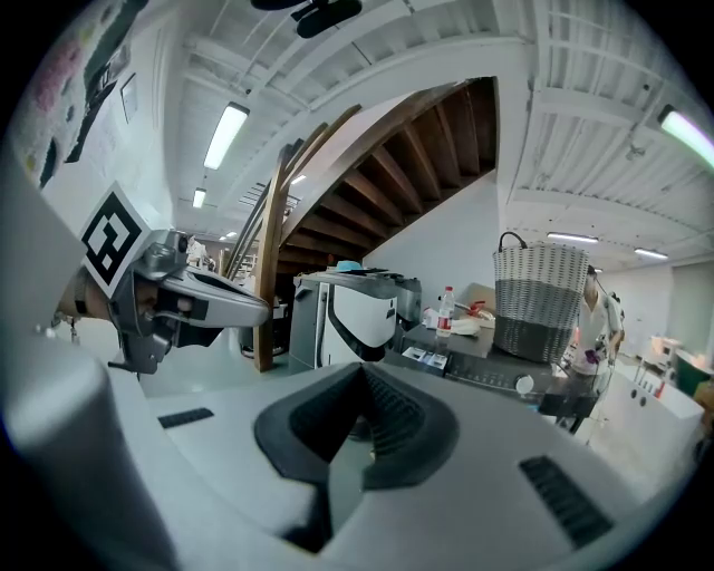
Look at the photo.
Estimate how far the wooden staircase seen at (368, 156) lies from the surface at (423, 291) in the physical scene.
Roughly 62.7 inches.
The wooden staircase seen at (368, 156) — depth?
Roughly 41.2 inches.
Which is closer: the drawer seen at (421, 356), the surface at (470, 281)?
The drawer seen at (421, 356).
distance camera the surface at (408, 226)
Roughly 82.6 inches.
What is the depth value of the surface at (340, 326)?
Roughly 36.6 inches.
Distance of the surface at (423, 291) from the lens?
Roughly 79.9 inches.
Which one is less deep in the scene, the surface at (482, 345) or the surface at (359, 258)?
The surface at (482, 345).
